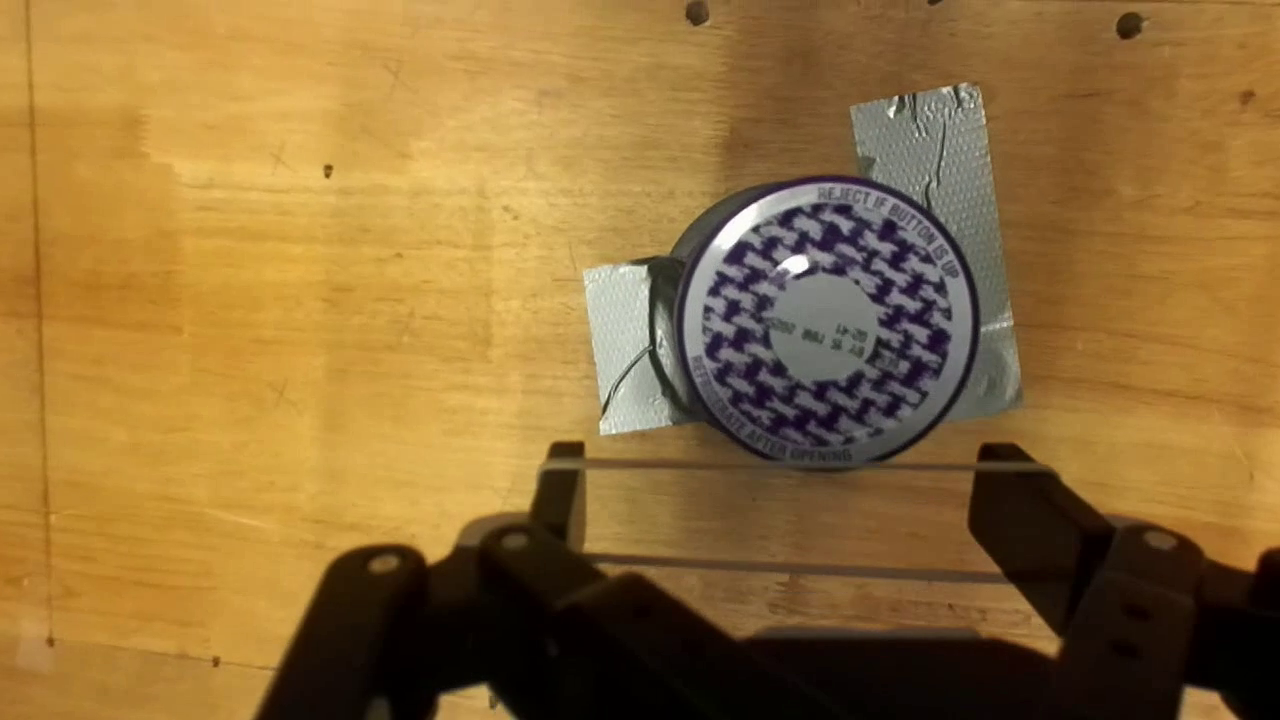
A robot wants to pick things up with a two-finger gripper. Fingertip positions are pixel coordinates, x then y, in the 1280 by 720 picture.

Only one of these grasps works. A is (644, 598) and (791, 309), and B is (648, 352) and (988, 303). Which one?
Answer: B

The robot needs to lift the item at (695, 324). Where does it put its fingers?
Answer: [[723, 463], [907, 164]]

